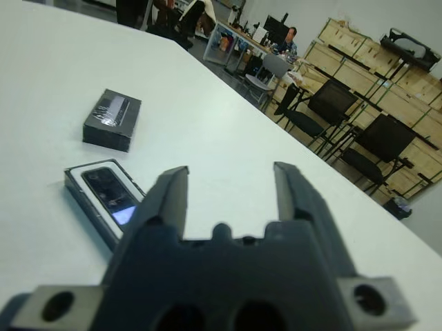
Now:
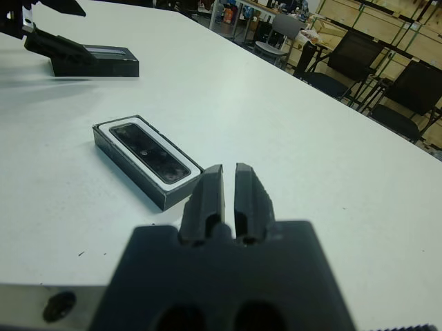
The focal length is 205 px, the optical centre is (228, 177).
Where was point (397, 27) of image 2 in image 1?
[371, 82]
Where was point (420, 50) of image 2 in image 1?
[389, 105]
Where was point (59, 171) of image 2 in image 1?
[22, 214]
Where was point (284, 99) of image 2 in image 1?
[260, 145]
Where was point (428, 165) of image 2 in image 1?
[380, 222]
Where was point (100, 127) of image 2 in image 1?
[72, 171]
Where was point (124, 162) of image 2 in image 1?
[91, 211]
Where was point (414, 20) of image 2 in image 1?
[387, 78]
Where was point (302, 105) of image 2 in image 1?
[275, 152]
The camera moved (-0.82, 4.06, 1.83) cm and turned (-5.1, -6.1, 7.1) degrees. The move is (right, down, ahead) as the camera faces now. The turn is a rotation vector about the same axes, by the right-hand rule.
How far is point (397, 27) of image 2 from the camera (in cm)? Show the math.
Same point in image 1: (371, 82)
Lens distortion: too large to triangulate
Estimated depth ≈ 204.9 cm
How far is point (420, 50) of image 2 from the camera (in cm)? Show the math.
Same point in image 1: (389, 105)
Lens distortion: too large to triangulate
Estimated depth ≈ 190.0 cm
